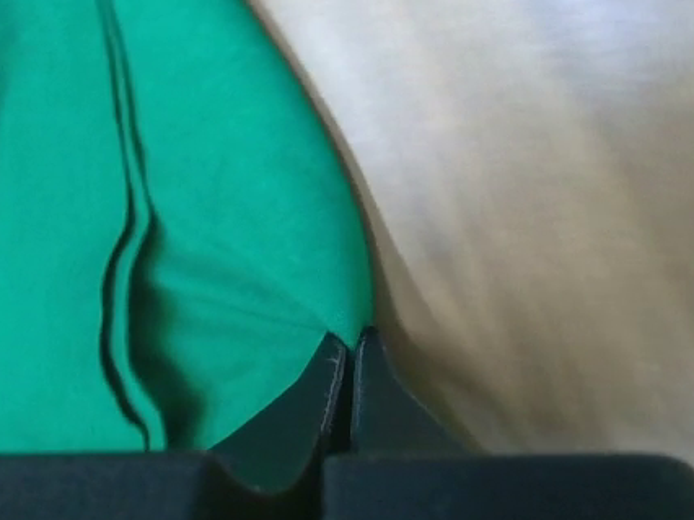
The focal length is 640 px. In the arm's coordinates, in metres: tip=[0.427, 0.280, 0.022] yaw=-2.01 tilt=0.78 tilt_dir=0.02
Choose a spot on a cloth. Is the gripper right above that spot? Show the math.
Cloth: pixel (109, 245)
Spot straight below the gripper: (356, 341)
Offset right in the picture ≈ -0.073 m
Offset up in the picture ≈ 0.019 m
Picture right, in the arm's axes = (cos(yaw), sin(yaw)) = (cos(-2.01), sin(-2.01)) = (-0.425, -0.905)
Picture up, in the arm's axes = (-sin(yaw), cos(yaw)) = (0.905, -0.425)
Move = offset right × picture right + offset up × picture up = -0.073 × (-0.425, -0.905) + 0.019 × (0.905, -0.425) = (0.048, 0.058) m
New position = tip + move = (0.427, 0.280) + (0.048, 0.058) = (0.475, 0.338) m
Distance to move = √(0.048² + 0.058²) = 0.075 m
Lined up (within 0.02 m)? 0.075 ≥ 0.02, so no
